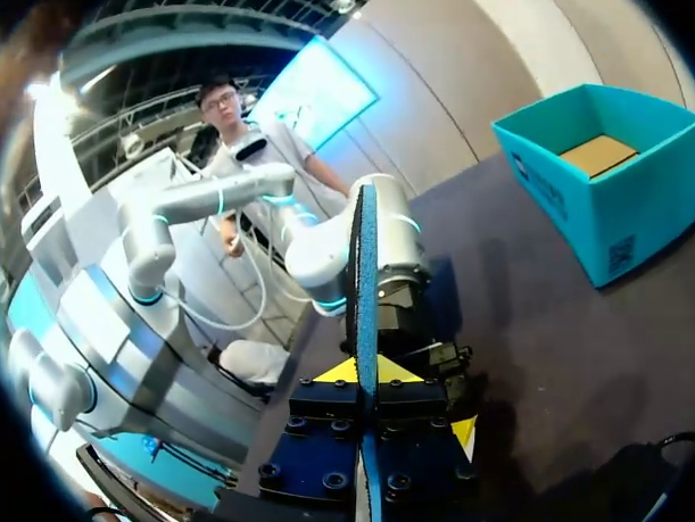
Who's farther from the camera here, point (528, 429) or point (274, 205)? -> Point (274, 205).
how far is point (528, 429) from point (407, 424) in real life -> ~18.9 centimeters.
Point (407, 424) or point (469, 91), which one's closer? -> Point (407, 424).
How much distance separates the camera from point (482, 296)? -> ~30.0 centimeters.
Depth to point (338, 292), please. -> ~37.8 centimeters.
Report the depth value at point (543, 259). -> ~25.3 centimeters.
